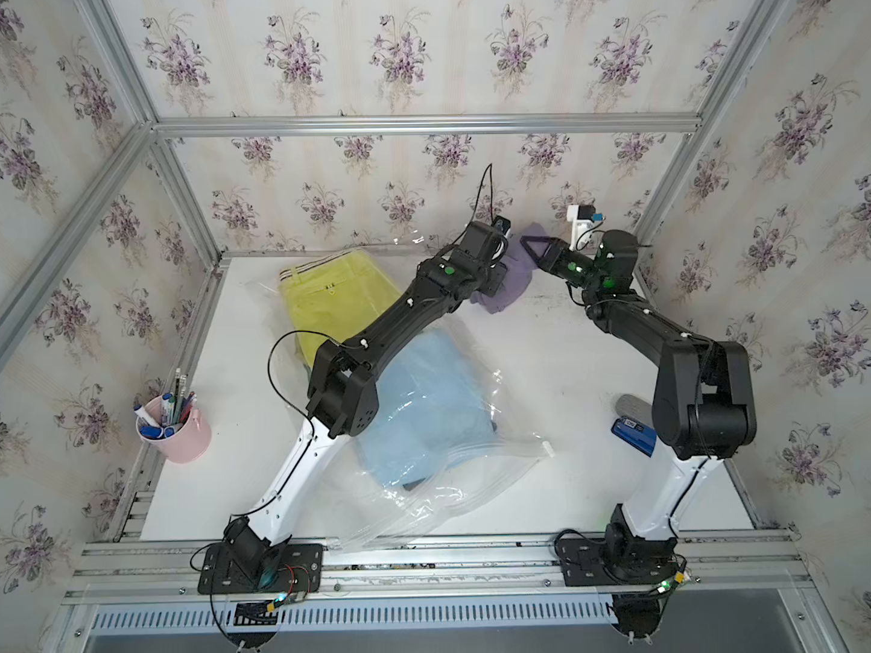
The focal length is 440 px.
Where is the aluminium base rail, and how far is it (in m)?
(486, 585), 0.740 m
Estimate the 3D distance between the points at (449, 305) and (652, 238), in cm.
79.7
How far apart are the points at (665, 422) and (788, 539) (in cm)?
52.1
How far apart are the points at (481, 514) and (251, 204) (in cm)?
90.4
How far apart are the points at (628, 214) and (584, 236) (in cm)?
49.0
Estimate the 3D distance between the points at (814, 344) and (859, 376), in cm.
8.2
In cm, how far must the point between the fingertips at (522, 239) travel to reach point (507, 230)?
8.0
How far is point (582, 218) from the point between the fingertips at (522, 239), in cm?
12.3
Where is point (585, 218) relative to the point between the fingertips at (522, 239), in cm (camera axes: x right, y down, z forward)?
10.2, -2.9, -7.5
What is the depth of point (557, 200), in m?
1.16
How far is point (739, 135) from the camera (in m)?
0.91
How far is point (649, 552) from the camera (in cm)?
65.2
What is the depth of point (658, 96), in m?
0.95
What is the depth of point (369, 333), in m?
0.63
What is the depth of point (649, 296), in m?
1.20
